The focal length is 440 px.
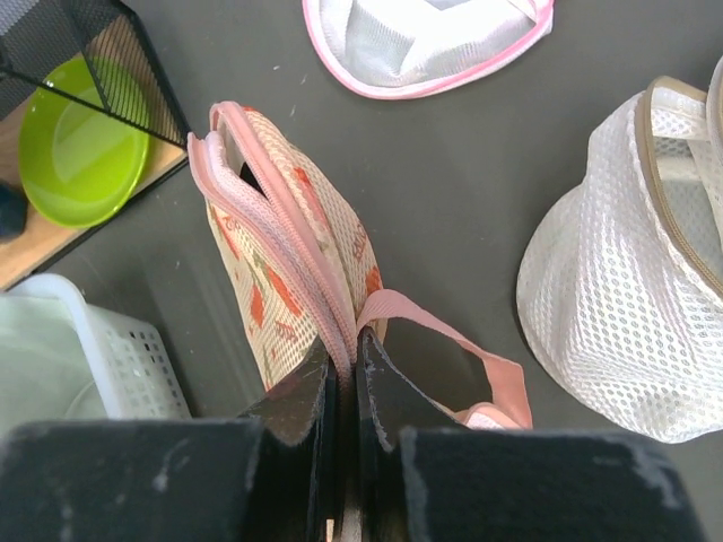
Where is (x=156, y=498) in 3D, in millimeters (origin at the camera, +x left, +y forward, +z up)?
(14, 31, -16)

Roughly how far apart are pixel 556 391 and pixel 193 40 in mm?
414

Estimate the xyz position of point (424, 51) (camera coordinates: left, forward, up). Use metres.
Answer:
(-0.043, 0.303, 0.154)

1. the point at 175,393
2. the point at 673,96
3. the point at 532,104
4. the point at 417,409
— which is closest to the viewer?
the point at 417,409

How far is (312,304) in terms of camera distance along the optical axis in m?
0.117

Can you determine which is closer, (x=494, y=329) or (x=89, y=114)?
(x=494, y=329)

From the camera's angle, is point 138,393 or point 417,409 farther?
point 138,393

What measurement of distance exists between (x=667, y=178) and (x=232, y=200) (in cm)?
26.0

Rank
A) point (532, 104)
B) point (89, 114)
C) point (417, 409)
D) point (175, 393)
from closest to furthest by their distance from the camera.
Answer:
point (417, 409), point (532, 104), point (175, 393), point (89, 114)

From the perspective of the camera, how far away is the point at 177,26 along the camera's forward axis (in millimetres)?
399

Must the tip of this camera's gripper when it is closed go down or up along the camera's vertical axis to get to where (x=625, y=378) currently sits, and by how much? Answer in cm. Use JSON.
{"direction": "down", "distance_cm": 3.2}

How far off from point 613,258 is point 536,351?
0.322 ft

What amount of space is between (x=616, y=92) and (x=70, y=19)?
0.388m

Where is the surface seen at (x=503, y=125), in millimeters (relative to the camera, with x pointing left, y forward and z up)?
(-99, 308, 104)

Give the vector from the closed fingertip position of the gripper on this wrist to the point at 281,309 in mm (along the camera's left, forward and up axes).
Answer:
(28, 26, 6)

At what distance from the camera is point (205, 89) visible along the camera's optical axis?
38.7cm

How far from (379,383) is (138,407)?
264 mm

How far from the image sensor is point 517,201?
304 mm

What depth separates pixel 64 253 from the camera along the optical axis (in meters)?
0.424

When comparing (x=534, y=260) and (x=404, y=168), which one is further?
(x=404, y=168)

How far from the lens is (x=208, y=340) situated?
376 mm

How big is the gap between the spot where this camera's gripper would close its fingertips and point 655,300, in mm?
141

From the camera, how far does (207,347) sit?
376mm

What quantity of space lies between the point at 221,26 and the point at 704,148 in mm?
372

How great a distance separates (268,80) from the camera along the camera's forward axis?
0.368 metres

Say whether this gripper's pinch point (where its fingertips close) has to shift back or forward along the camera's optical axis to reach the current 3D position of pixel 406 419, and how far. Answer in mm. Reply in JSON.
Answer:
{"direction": "back", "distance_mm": 74}

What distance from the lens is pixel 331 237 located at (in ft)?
0.439
